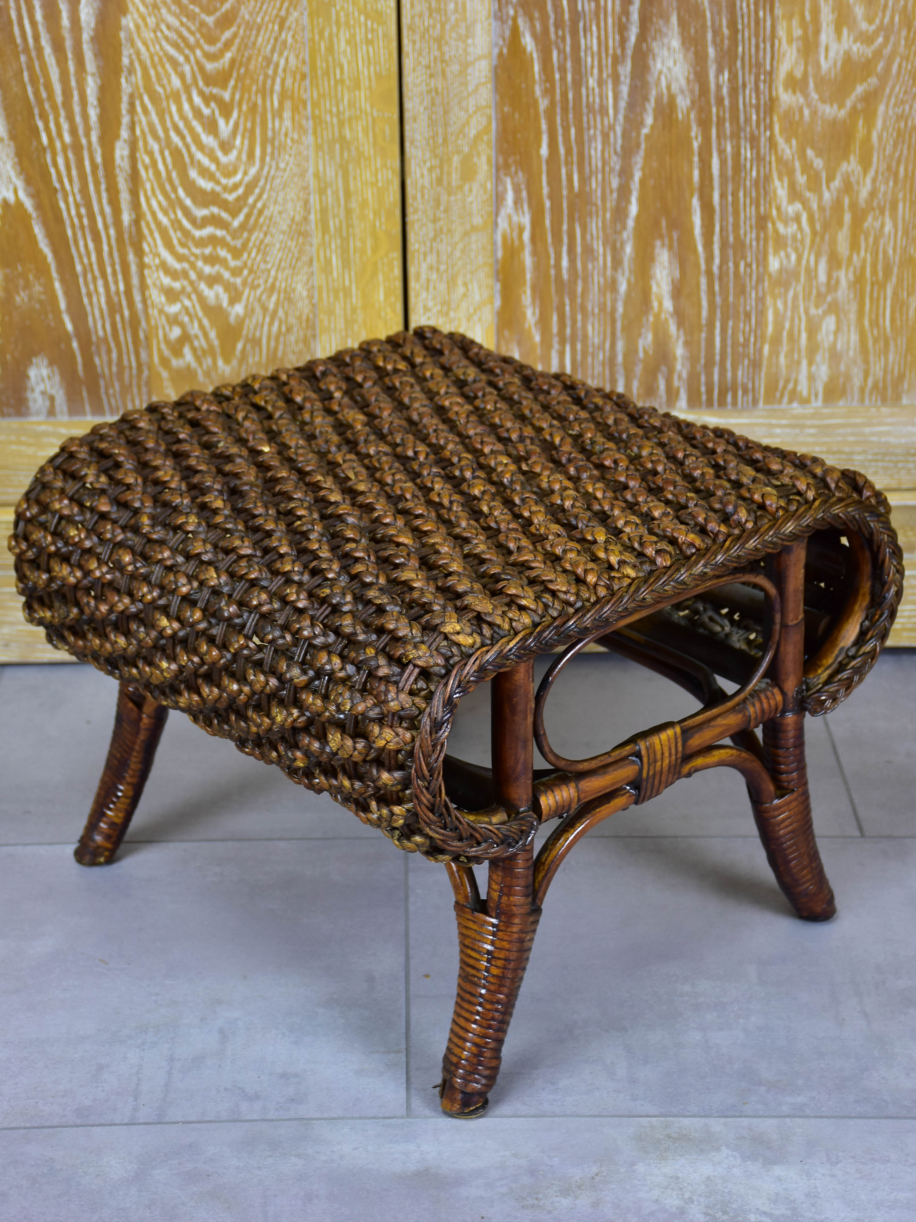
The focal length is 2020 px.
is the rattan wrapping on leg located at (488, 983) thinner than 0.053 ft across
nope

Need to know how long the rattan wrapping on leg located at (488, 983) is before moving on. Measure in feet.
0.6 ft

